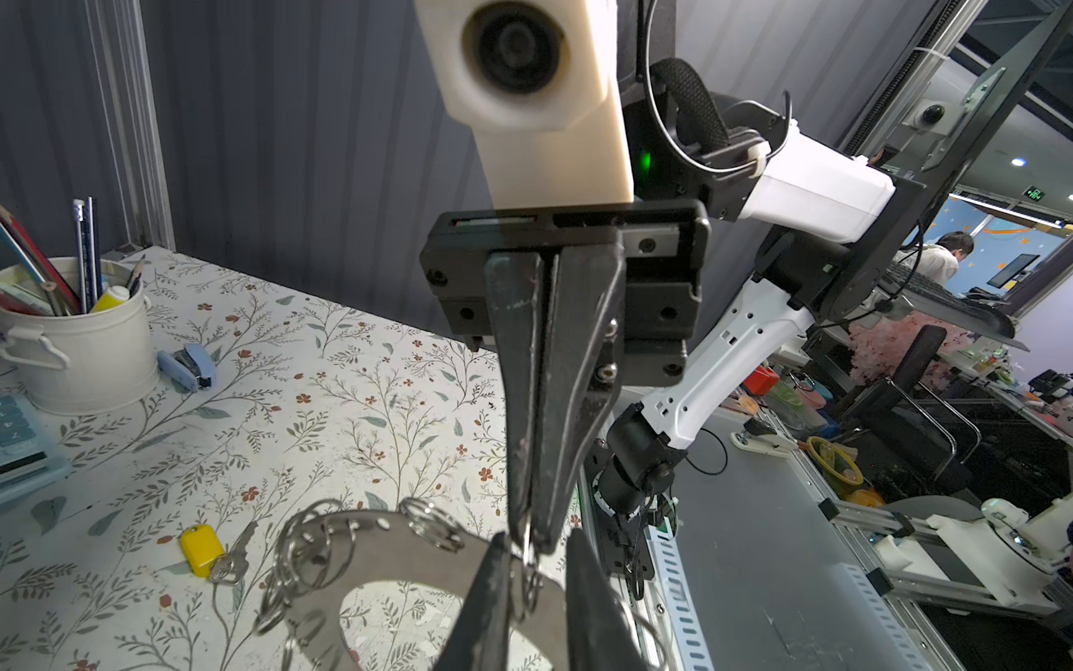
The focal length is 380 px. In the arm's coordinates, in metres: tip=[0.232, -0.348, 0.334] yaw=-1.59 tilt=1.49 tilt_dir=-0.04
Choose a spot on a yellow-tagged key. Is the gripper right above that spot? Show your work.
Yellow-tagged key: pixel (199, 541)
Spot straight below the gripper: (533, 553)
Error right in the picture: about -0.209 m
Error up in the picture: about 0.141 m
Picture right, in the arm's axes = (cos(yaw), sin(yaw)) = (cos(-1.59), sin(-1.59)) = (-0.019, -1.000)
Picture up, in the arm's axes = (-sin(yaw), cos(yaw)) = (1.000, -0.019)
Move = error right * picture right + error up * picture up = -0.209 * (-0.019, -1.000) + 0.141 * (1.000, -0.019) = (0.145, 0.206) m
Target = tip + move = (0.232, -0.348) + (0.145, 0.206) = (0.377, -0.142) m
Length of the move = sqrt(0.145^2 + 0.206^2) = 0.252 m
Lined up (within 0.02 m)? 0.252 >= 0.02, so no
